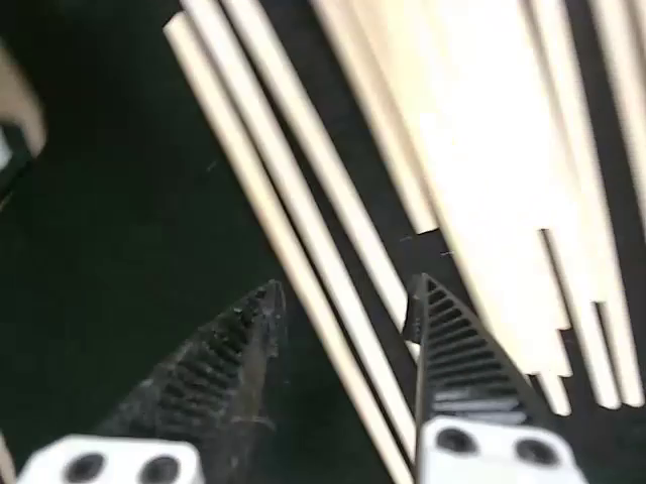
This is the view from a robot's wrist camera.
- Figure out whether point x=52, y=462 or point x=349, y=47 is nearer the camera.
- Should be point x=52, y=462.
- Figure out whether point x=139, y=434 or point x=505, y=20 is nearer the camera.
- Should be point x=139, y=434.
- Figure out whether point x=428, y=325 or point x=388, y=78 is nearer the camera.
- Should be point x=428, y=325.
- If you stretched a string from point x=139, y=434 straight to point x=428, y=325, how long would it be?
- approx 66mm
